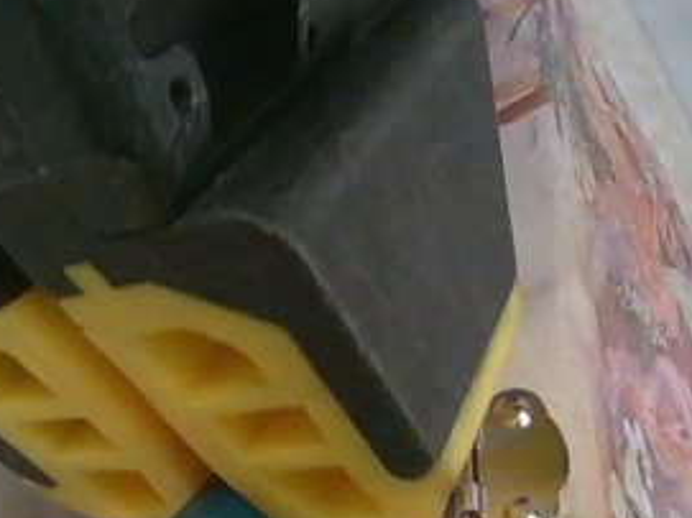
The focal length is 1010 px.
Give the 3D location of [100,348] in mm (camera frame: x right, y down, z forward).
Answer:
(-23, 8, 92)

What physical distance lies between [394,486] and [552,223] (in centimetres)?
7.8

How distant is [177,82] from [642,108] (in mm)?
555

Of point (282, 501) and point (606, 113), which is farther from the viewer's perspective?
point (606, 113)

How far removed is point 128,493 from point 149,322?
0.04 metres

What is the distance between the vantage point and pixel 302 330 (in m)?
0.08

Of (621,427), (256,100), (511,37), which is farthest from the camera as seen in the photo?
(511,37)

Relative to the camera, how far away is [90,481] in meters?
0.12

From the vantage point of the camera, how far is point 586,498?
13.4cm

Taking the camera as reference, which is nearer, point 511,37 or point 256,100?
point 256,100

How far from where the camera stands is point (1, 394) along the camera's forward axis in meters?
0.10

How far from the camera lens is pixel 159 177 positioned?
73 mm

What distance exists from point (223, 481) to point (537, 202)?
0.264 feet

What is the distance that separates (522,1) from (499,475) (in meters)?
0.11

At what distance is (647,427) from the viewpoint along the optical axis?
0.555 feet

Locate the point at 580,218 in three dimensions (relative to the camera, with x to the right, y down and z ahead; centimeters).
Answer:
(3.7, -0.6, 17.4)

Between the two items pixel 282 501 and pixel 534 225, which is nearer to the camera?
pixel 282 501

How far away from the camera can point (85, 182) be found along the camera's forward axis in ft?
0.24

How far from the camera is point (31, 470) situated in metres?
0.12

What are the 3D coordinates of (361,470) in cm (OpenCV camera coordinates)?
(0.1, 2.1, 9.9)

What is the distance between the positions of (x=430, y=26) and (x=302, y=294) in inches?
1.66

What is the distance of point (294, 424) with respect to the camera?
9.9 cm

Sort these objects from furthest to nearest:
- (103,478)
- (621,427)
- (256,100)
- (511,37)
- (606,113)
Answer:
(606,113) > (511,37) > (621,427) > (103,478) > (256,100)
